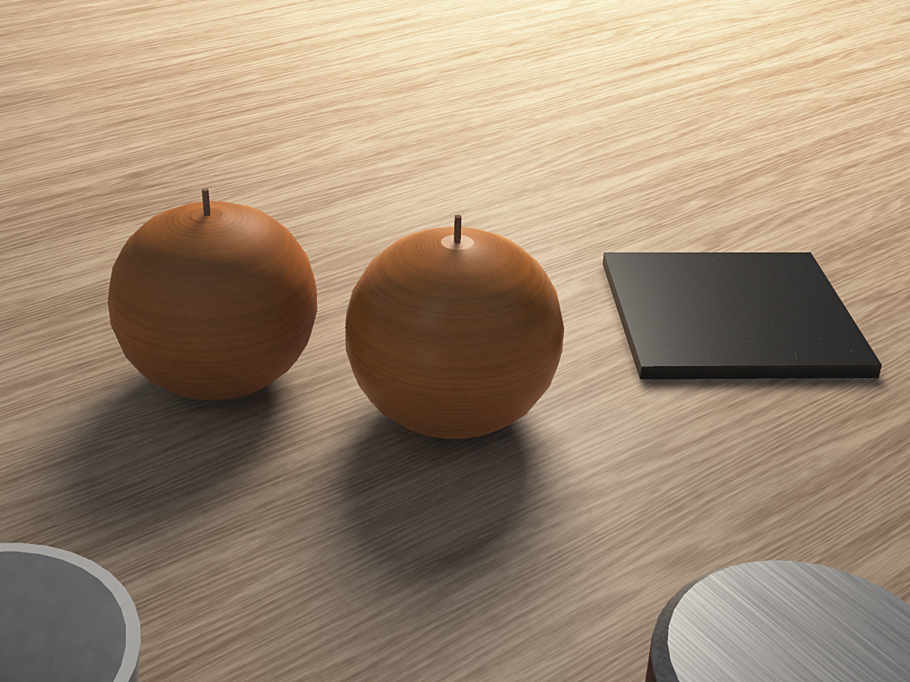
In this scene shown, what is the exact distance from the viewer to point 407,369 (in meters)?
0.438

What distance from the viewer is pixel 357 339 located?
0.452 metres

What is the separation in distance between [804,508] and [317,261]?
0.258 metres

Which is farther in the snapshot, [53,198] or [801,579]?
[53,198]

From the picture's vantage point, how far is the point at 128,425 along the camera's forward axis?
18.91 inches

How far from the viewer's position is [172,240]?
46.0 cm

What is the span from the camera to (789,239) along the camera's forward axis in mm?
631

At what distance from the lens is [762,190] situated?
67.9cm

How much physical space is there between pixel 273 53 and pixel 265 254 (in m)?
0.416

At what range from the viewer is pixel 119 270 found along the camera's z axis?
46.8cm

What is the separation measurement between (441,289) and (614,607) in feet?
0.396

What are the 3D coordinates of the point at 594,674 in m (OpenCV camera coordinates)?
(0.042, 0.100, 0.379)

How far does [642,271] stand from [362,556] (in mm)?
225

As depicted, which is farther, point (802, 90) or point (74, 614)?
point (802, 90)

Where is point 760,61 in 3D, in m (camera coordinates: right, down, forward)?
(0.207, -0.189, 0.858)

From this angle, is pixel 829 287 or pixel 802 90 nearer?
pixel 829 287

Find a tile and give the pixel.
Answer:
(735, 317)

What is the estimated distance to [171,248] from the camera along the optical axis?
45.8cm
